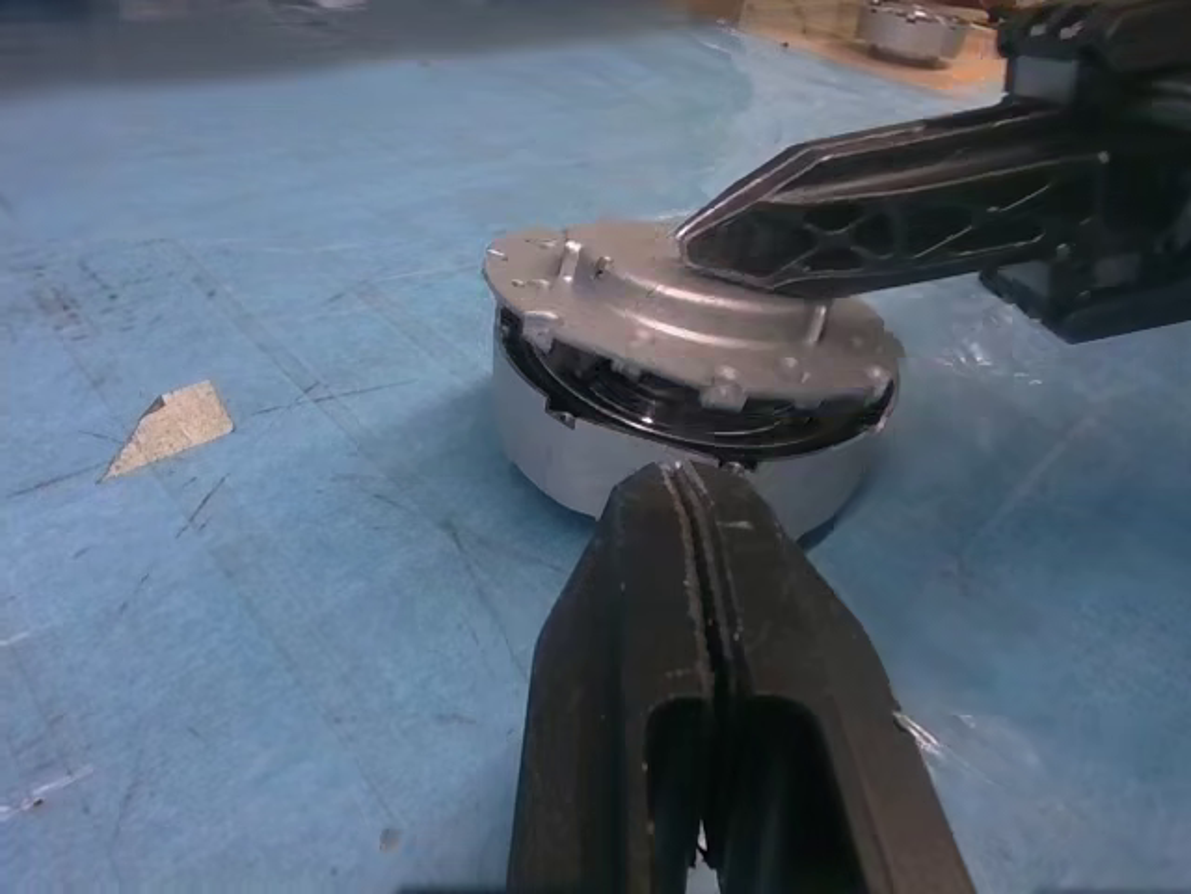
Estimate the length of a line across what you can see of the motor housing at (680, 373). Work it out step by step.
Physical size ≈ 8.9 cm
Edge pixels: (491, 352), (897, 397)
Size in pixels = √((897 − 491)² + (397 − 352)²) = 408 px
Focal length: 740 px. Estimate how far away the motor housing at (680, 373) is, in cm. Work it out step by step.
Distance = focal length × physical size ÷ size in pixels = 740 × 8.9 ÷ 408 = 16.1 cm
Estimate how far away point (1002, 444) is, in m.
0.215
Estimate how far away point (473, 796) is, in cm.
11.6
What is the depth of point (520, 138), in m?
0.382
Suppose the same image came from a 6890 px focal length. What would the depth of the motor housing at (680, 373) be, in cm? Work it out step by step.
Distance = focal length × physical size ÷ size in pixels = 6890 × 8.9 ÷ 408 = 150.3 cm
